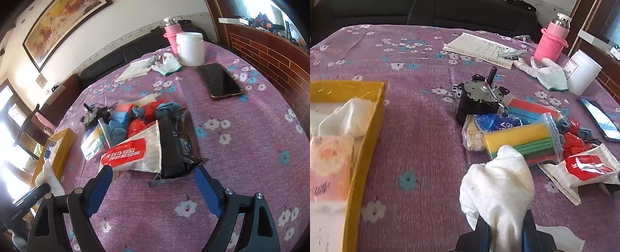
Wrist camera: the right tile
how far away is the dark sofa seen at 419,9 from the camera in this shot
about 1312 millimetres
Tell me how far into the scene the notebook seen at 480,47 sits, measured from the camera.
about 591 millimetres
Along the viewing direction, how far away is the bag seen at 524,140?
about 235 millimetres
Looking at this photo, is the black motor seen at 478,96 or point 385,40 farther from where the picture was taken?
point 385,40
